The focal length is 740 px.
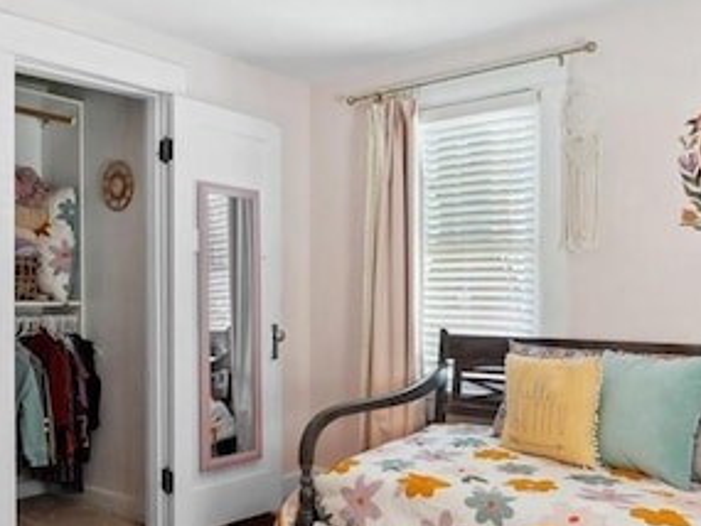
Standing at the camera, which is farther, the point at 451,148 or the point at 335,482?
the point at 451,148

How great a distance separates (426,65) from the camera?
383cm

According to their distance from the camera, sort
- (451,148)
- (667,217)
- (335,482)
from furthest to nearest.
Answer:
1. (451,148)
2. (667,217)
3. (335,482)

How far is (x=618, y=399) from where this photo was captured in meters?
2.75

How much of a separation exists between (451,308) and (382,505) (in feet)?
4.52

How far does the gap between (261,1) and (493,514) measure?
7.01 ft

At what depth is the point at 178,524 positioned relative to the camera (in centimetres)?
334

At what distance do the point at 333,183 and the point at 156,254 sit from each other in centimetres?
119

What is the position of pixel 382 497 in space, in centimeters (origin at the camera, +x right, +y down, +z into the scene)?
(10, 82, 256)

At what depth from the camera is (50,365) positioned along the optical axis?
3613mm

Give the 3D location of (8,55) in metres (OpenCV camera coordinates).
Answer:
(-1.29, -0.78, 2.71)

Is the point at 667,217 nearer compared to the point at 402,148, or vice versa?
the point at 667,217

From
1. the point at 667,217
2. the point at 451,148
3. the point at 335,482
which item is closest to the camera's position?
the point at 335,482

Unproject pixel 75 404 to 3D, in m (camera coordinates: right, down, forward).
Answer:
(-1.45, 0.74, 3.71)

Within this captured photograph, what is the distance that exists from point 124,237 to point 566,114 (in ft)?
7.38

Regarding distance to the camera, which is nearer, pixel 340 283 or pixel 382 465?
pixel 382 465

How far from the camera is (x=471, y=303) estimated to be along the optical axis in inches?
144

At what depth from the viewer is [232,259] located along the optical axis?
12.2 feet

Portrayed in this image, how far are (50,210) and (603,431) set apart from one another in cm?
298

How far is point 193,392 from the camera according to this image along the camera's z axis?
11.3 feet

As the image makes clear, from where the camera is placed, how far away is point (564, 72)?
3.41m

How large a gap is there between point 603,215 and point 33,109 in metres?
2.98

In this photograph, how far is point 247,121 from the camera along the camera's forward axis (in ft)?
12.5
